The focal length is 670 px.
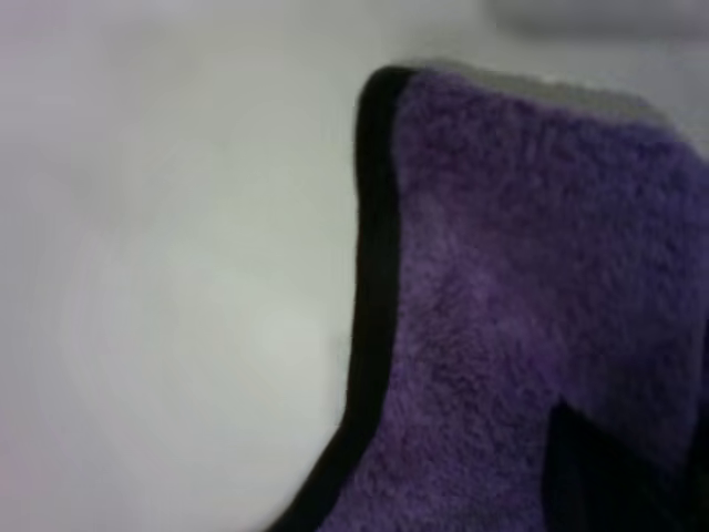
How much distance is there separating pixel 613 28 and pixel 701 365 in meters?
0.057

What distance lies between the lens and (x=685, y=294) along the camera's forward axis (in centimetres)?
11.1

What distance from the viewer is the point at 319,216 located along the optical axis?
0.449ft

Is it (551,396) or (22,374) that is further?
(22,374)

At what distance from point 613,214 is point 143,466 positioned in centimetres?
12.5

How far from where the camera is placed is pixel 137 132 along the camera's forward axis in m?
0.142

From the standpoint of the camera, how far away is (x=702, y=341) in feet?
0.362

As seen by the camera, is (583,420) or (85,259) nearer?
(583,420)

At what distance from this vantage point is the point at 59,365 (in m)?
0.166

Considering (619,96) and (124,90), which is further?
(124,90)

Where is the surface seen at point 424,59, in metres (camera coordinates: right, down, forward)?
(0.014, -0.038, 0.122)

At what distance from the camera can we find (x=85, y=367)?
0.164 m

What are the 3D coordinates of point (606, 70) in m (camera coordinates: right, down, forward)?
(0.043, -0.034, 0.114)

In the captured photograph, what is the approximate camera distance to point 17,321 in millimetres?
165

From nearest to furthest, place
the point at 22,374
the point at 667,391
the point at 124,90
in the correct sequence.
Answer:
the point at 667,391
the point at 124,90
the point at 22,374

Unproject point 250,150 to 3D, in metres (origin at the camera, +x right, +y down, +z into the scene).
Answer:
(-0.020, -0.025, 0.136)

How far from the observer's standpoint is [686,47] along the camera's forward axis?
0.110 meters

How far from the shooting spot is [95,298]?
0.516ft

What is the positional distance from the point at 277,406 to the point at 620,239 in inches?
3.23

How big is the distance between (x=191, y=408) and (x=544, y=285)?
0.088 meters

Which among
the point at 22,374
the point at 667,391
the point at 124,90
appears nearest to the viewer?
the point at 667,391

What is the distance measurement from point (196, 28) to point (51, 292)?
0.071m
